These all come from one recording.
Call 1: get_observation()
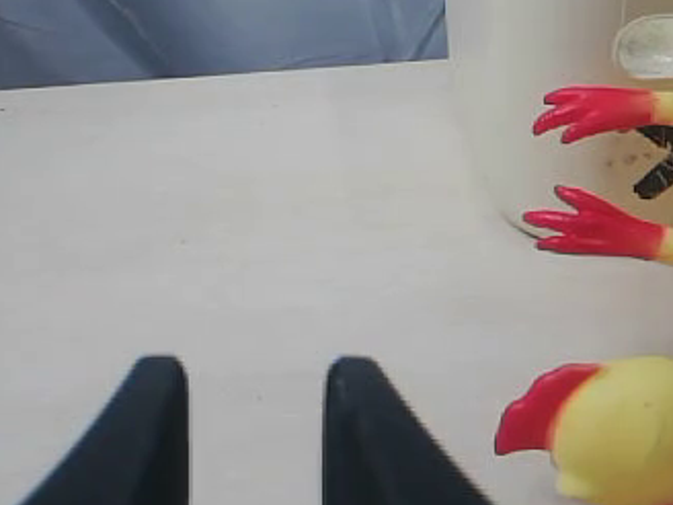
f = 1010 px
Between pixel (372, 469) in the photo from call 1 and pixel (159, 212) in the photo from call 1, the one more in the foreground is pixel (372, 469) in the photo from call 1.
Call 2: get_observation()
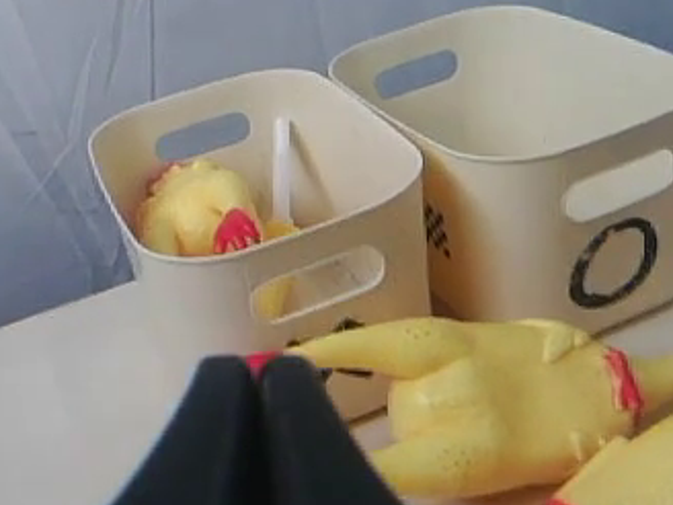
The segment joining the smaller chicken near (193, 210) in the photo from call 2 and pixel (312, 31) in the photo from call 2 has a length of 0.340m.
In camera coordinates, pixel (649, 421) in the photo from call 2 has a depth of 0.587m.
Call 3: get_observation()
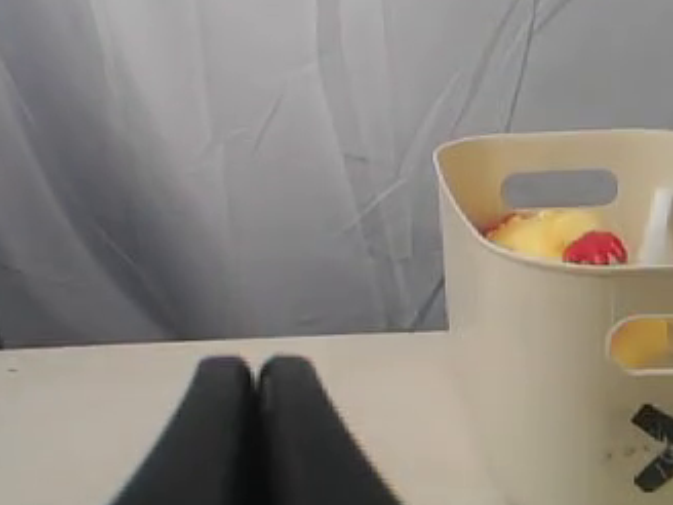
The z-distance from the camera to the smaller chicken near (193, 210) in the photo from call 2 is 0.652m.
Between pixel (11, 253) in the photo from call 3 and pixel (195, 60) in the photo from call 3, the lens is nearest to pixel (195, 60) in the photo from call 3.
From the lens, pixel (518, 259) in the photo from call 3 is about 0.463m away.
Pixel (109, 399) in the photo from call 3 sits 0.647m from the camera.
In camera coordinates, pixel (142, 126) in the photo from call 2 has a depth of 0.732m.
